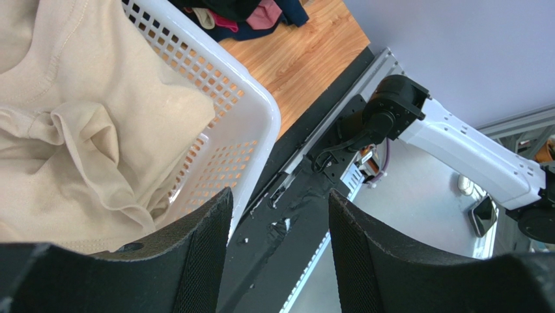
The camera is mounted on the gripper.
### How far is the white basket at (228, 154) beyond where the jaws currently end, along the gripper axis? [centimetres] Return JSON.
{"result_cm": 13.0}

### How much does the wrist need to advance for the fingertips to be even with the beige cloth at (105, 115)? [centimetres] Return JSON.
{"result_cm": 8.9}

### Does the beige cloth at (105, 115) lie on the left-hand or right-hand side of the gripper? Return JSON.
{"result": "left"}

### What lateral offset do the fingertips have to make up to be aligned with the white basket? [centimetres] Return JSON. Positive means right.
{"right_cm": -6.2}

